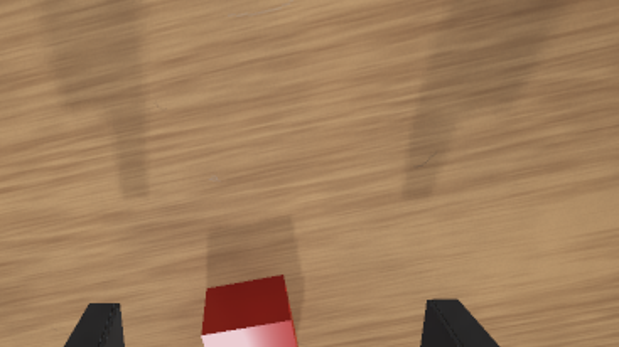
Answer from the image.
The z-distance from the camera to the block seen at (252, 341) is 16.2 cm.
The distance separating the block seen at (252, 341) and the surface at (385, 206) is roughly 6.5 cm.
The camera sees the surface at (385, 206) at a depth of 18.5 cm.
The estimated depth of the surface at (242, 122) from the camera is 16.9 cm.
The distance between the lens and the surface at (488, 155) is 18.4 cm.
